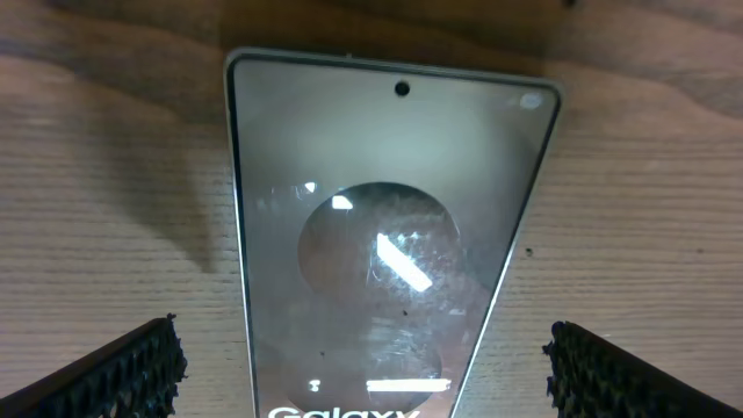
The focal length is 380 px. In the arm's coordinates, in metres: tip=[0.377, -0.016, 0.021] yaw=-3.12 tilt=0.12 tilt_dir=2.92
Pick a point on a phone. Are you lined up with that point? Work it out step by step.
Phone: at (388, 150)
Where the gripper would land: (361, 280)
Offset right in the image: about 0.007 m
Offset up in the image: about 0.042 m
Image right, in the arm's axes = (cos(yaw), sin(yaw)) = (cos(-3.12), sin(-3.12)) = (-1.000, -0.022)
Image up, in the arm's axes = (-sin(yaw), cos(yaw)) = (0.022, -1.000)
Move = offset right * image right + offset up * image up = 0.007 * (-1.000, -0.022) + 0.042 * (0.022, -1.000) = (-0.006, -0.042) m
Goal = tip + move = (0.377, -0.016) + (-0.006, -0.042) = (0.371, -0.058) m
Length of the move = sqrt((-0.006)^2 + (-0.042)^2) = 0.042 m
Lined up (within 0.02 m)? 0.042 >= 0.02, so no
